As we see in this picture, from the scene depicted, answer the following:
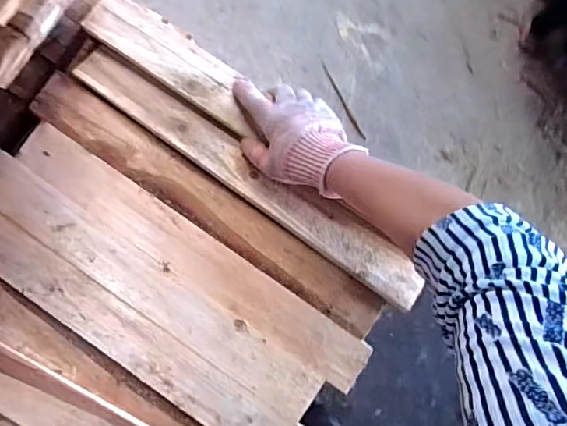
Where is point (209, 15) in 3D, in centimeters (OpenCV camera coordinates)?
(-35.7, -94.7, 224.5)

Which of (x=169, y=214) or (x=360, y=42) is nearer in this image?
(x=169, y=214)

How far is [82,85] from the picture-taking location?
22.98 inches

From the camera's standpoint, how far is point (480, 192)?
220.4cm

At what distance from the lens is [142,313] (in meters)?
0.555

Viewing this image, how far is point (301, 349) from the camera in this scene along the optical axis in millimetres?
555

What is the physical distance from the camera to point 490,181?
2220 mm

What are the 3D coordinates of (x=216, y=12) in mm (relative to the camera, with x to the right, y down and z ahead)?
(-319, -962, 2247)

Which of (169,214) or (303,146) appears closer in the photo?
(303,146)

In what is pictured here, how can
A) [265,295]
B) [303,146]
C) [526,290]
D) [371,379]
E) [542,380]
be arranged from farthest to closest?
[371,379] → [265,295] → [303,146] → [526,290] → [542,380]

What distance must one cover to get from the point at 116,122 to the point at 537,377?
52.1 centimetres

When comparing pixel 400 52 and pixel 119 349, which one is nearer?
pixel 119 349

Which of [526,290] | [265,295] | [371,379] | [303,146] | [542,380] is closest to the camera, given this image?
[542,380]

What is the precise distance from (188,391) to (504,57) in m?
2.372

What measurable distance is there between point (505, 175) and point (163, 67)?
2.060 metres

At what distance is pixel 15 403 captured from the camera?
0.529 m

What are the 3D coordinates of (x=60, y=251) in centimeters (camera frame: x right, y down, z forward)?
(-26.8, 4.6, 56.2)

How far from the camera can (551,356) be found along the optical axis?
24.8 cm

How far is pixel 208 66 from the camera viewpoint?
0.578 m

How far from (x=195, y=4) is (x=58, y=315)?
2039mm

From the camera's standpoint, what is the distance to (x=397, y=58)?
2321mm

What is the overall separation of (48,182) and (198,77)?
222 mm

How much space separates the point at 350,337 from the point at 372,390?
31.47 inches
